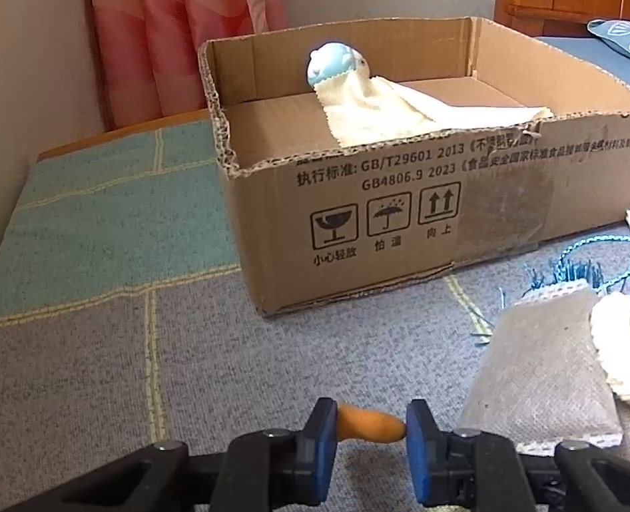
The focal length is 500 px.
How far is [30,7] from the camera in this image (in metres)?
0.41

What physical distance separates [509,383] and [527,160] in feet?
0.34

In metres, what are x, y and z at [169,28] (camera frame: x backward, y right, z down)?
(-0.687, -0.230, -0.349)

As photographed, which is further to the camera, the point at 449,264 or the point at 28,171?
the point at 28,171

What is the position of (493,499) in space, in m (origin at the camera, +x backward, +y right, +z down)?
(-0.069, 0.028, 0.039)

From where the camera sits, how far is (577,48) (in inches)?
38.68

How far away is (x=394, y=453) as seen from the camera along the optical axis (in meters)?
0.17

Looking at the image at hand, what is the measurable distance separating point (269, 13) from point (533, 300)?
80.1 cm

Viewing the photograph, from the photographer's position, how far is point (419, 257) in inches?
8.89

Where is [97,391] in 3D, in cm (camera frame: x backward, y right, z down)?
(-19.6, -9.6, 5.6)

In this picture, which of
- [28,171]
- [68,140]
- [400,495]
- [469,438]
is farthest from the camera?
[68,140]

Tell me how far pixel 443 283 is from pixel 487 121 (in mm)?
149

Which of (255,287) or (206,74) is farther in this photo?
(206,74)

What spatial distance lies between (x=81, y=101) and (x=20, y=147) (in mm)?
257

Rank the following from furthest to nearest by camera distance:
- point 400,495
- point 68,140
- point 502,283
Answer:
point 68,140 > point 502,283 > point 400,495

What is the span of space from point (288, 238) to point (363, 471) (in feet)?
0.30

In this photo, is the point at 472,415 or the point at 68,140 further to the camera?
the point at 68,140

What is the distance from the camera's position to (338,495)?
15.5cm

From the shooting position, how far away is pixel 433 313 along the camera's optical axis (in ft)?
0.71

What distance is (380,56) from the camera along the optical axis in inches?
15.92

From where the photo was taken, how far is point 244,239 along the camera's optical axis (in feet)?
0.63

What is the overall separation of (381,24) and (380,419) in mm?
348

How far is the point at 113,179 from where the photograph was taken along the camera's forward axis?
337mm
